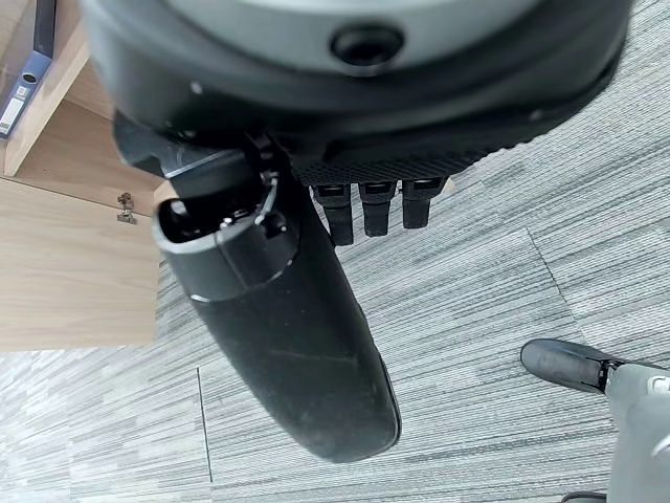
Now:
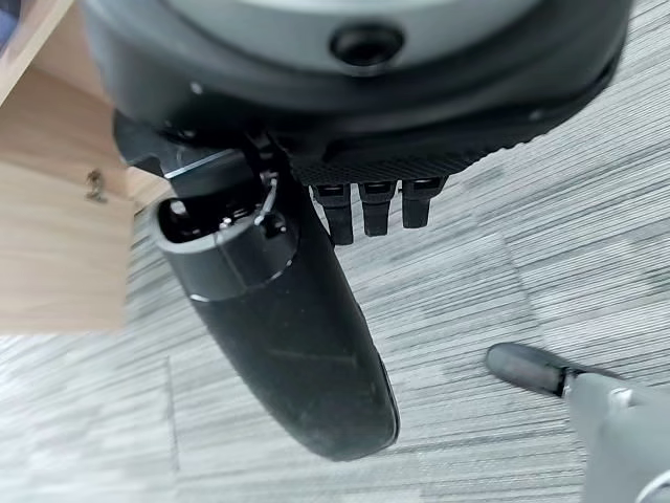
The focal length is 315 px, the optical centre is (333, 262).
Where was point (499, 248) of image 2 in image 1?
[527, 244]
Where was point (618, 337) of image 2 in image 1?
[661, 330]
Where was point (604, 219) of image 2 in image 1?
[635, 209]
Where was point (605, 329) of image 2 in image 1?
[647, 322]
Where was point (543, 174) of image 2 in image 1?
[569, 166]
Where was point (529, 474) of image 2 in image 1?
[573, 477]
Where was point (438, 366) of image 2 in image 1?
[470, 367]
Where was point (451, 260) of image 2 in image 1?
[477, 259]
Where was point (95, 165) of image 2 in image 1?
[125, 188]
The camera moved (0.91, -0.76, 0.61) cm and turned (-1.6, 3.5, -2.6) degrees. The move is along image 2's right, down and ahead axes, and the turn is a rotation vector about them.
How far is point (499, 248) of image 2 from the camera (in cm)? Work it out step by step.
In image 1: (527, 244)
Lens distortion: small
Corrected for the turn = (527, 244) rotated by (1.6, -3.5, 2.6) degrees = (502, 244)
Shift in y = 244 - 248 = -4 px, too small to triangulate
Estimated depth ≈ 54.4 cm
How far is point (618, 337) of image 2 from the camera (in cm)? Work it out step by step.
In image 1: (661, 330)
Lens distortion: small
Corrected for the turn = (661, 330) rotated by (1.6, -3.5, 2.6) degrees = (619, 331)
Shift in y = 331 - 337 = -6 px, too small to triangulate
Estimated depth ≈ 45.5 cm
